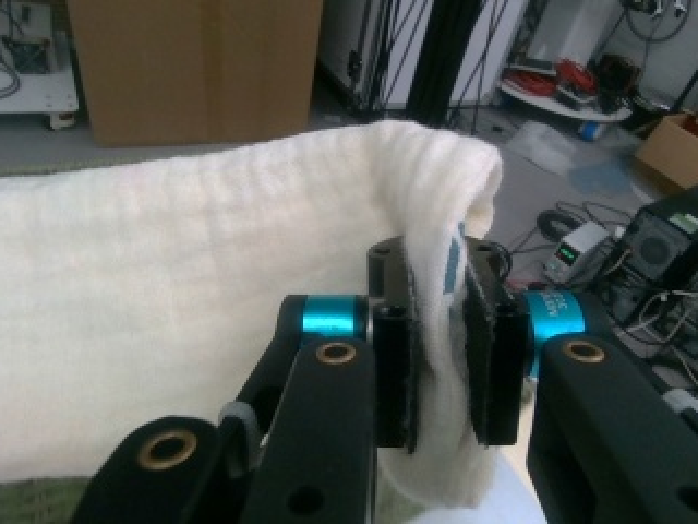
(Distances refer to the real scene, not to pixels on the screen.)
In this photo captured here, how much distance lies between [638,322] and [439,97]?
0.925 meters

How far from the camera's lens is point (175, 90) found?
5.253 feet

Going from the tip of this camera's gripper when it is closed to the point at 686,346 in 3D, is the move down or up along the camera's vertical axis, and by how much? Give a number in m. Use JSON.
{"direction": "down", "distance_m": 0.248}

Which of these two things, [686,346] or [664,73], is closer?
[686,346]

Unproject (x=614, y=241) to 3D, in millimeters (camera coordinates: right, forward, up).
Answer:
(895, 1539, 70)

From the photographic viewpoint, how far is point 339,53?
2199 millimetres

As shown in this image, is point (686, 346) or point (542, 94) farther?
point (542, 94)

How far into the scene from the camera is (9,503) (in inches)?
10.63

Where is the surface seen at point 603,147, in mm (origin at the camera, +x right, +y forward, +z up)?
(1365, 2450, 616)

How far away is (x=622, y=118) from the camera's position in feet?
8.021

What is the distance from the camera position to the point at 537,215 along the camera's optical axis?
1.859m

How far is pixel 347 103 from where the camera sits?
2215mm

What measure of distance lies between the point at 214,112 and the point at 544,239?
4.192ft

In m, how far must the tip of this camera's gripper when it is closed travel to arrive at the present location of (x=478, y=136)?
2.310

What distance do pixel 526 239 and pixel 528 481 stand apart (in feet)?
4.845

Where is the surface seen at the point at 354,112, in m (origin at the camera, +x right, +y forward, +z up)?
(0.028, 2.188, 0.690)

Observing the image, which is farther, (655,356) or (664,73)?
(664,73)

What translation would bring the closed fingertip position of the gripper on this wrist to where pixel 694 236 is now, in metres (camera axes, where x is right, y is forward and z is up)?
(0.915, 1.098, 0.074)

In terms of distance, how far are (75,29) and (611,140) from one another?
2.512 metres

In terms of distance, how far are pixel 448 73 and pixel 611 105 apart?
1.852m

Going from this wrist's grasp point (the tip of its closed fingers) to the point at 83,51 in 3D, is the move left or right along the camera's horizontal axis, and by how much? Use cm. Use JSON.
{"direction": "left", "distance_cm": 77.9}

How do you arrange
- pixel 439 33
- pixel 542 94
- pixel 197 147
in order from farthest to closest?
pixel 542 94 > pixel 197 147 > pixel 439 33

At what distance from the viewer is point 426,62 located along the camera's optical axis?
113.0 centimetres

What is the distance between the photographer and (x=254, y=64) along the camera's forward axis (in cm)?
165.8

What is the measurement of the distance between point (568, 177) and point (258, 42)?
1.464 metres

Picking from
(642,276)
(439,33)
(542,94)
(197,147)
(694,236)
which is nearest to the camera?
(439,33)

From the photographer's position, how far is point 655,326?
4.569ft
